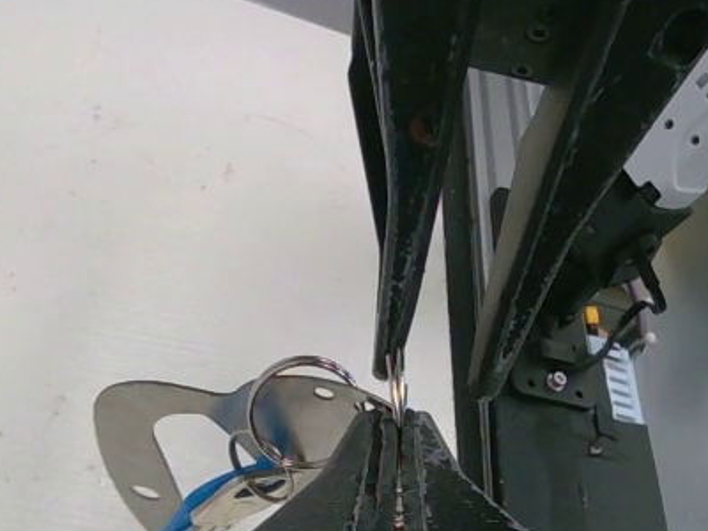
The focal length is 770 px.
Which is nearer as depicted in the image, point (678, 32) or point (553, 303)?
point (678, 32)

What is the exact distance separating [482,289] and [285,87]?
22.2cm

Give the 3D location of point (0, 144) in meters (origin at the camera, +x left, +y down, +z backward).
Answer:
(0.217, -0.074, -0.498)

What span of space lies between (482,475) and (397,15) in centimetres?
40.0

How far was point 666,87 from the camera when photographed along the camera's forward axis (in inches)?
5.08

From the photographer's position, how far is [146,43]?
598 millimetres

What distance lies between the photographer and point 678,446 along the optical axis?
551mm

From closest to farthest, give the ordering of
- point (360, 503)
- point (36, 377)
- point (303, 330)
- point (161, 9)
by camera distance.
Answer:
1. point (360, 503)
2. point (36, 377)
3. point (303, 330)
4. point (161, 9)

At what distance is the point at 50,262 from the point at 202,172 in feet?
0.414

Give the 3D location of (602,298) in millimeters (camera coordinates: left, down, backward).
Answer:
(-205, 27, -620)

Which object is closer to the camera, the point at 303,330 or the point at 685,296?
the point at 303,330

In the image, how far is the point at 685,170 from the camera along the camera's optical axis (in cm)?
46.3

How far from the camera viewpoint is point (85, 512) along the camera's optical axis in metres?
0.382

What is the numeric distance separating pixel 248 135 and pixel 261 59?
0.089 meters

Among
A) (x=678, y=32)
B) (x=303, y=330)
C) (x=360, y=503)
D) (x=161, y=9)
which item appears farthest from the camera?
(x=161, y=9)

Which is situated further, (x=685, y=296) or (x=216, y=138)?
(x=685, y=296)

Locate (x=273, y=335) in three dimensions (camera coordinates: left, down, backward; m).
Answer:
(0.050, 0.044, -0.483)

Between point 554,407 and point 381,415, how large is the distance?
16.60 inches

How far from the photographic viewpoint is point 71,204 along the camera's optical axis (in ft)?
1.607

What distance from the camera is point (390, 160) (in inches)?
5.57

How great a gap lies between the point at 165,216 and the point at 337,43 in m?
0.260

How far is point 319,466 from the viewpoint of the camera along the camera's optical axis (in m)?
0.153

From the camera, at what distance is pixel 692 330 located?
638mm
